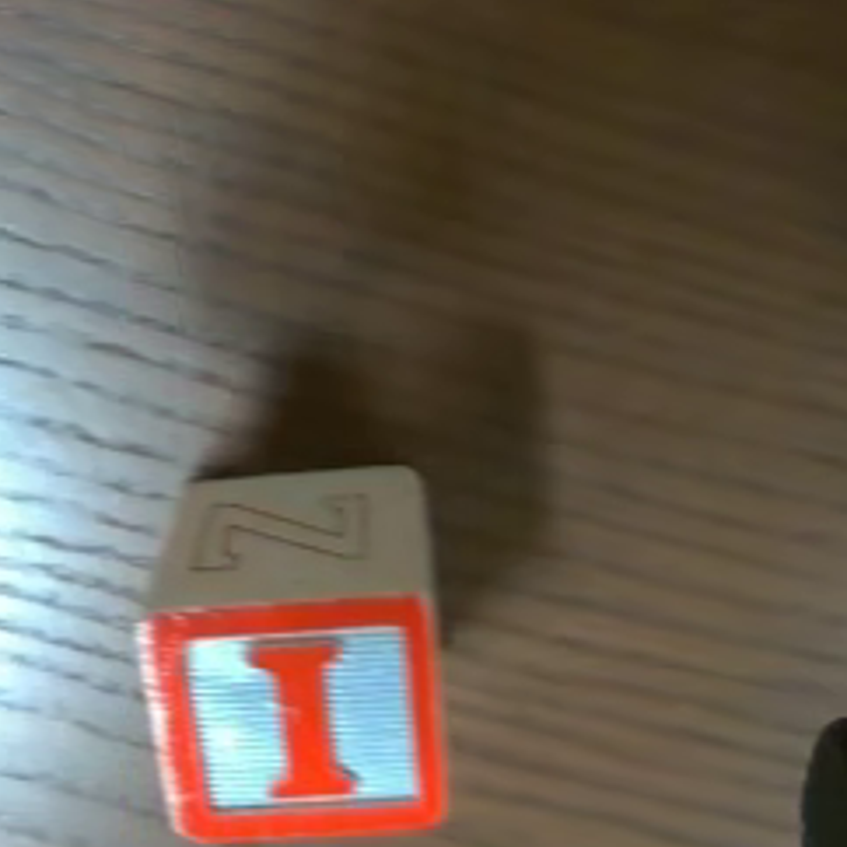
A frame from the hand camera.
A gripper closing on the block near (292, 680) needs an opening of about 1.2 inches.
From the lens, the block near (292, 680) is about 4.6 inches away.
